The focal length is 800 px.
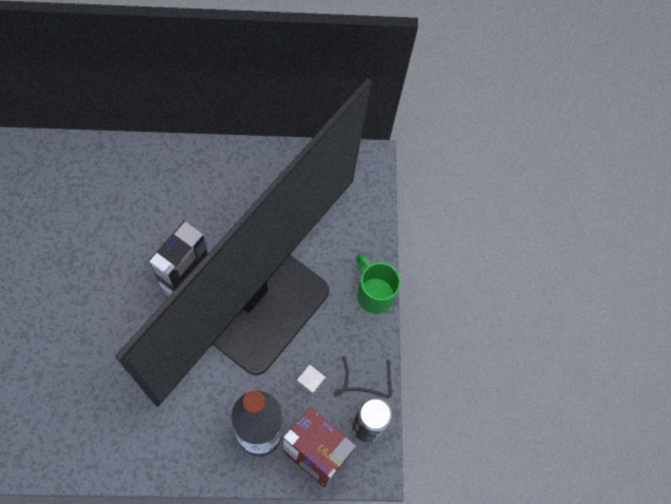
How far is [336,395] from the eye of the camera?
1.393 m

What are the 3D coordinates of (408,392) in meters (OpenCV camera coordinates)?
(0.209, 0.405, 2.290)

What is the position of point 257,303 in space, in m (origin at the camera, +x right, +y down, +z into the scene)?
(-0.141, 0.092, 1.439)

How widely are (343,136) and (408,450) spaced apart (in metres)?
1.283

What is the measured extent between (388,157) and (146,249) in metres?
0.499

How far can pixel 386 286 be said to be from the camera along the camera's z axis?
147.5 centimetres

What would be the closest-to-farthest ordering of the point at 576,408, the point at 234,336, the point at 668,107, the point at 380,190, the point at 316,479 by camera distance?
the point at 316,479 → the point at 234,336 → the point at 380,190 → the point at 576,408 → the point at 668,107

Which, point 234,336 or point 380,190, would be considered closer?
point 234,336

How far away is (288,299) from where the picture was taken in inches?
56.99

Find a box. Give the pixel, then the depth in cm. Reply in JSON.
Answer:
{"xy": [317, 447], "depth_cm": 119.0}

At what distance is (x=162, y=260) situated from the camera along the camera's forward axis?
127.7 cm

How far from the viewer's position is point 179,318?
3.503ft

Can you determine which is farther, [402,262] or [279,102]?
[402,262]

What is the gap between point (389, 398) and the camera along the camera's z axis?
1.399 metres

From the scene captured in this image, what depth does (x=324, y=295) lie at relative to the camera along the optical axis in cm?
145.5

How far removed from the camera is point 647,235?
252.0cm

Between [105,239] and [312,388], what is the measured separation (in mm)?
478

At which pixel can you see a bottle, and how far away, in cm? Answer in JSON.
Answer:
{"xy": [257, 423], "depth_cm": 114.6}

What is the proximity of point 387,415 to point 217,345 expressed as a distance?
34.1cm
